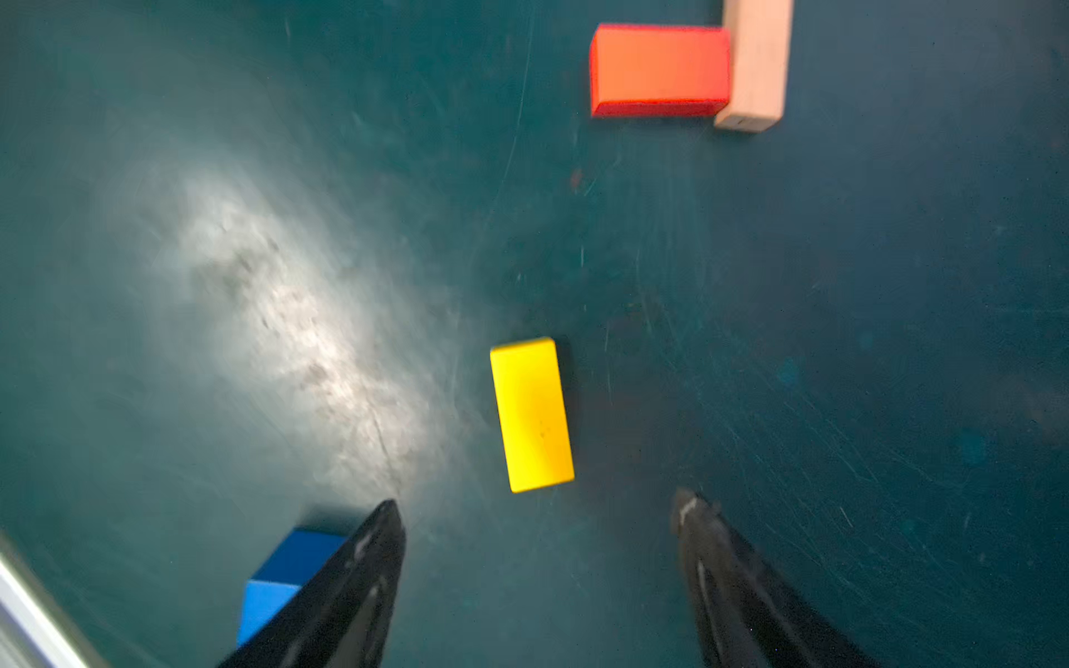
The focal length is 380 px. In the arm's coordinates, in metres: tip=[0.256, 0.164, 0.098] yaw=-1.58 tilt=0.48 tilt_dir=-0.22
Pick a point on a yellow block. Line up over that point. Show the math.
Yellow block: pixel (533, 414)
Where the gripper would land: (524, 449)
Gap right in the picture ≈ 0.004 m
Gap up in the picture ≈ 0.014 m
Picture right, in the arm's axes = (cos(yaw), sin(yaw)) = (cos(-1.58), sin(-1.58)) = (-0.009, -1.000)
Picture up, in the arm's axes = (-sin(yaw), cos(yaw)) = (1.000, -0.009)
Move = gap right × picture right + gap up × picture up = 0.004 × (-0.009, -1.000) + 0.014 × (1.000, -0.009) = (0.014, -0.004) m
Target = tip + move = (0.256, 0.164) + (0.014, -0.004) = (0.270, 0.160) m
Length of the move = √(0.014² + (-0.004)²) = 0.015 m
Already lined up (within 0.02 m)? 0.015 < 0.02, so yes
